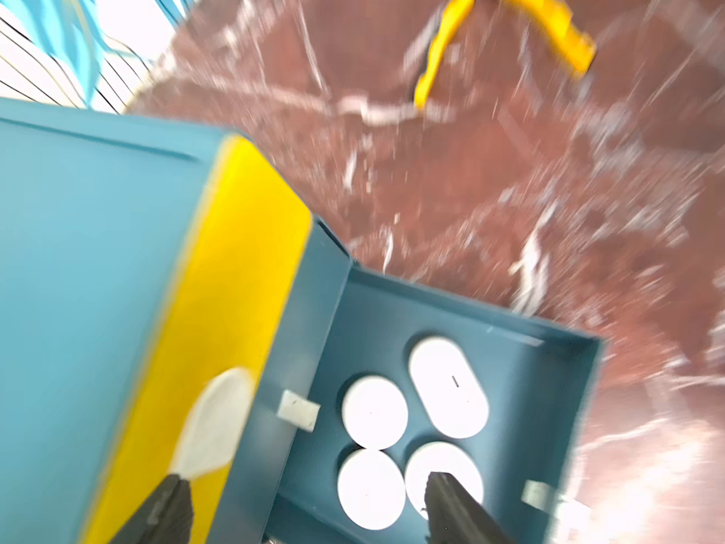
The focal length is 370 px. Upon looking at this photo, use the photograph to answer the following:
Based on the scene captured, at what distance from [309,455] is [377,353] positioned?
9.7cm

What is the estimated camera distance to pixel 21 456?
112 millimetres

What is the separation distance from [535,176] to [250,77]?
1.042 ft

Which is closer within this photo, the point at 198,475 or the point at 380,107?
the point at 198,475

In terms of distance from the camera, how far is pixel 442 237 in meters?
0.328

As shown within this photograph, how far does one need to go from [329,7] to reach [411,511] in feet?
1.526

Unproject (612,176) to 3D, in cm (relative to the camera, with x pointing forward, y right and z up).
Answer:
(30.9, 18.1, 6.6)

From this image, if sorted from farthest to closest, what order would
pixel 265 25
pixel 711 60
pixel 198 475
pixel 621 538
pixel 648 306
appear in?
pixel 265 25
pixel 711 60
pixel 648 306
pixel 621 538
pixel 198 475

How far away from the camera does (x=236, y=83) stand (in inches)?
16.71

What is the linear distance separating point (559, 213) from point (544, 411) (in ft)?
0.455

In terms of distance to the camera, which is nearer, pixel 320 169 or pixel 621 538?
pixel 621 538

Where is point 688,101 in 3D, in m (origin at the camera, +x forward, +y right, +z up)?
(0.309, 0.230, 0.115)

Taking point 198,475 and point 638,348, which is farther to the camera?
point 638,348

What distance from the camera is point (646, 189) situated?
0.302 m

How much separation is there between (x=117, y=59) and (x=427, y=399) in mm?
556

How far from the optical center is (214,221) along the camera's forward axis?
0.394 ft

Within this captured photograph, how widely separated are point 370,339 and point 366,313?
21 mm

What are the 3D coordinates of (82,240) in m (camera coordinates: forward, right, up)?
(0.128, -0.107, 0.011)

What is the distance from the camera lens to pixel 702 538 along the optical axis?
251mm

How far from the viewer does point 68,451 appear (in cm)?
10.7

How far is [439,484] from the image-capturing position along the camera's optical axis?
9.1cm

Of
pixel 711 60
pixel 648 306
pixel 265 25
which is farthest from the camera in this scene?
pixel 265 25

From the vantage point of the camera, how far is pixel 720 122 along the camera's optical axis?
11.86 inches
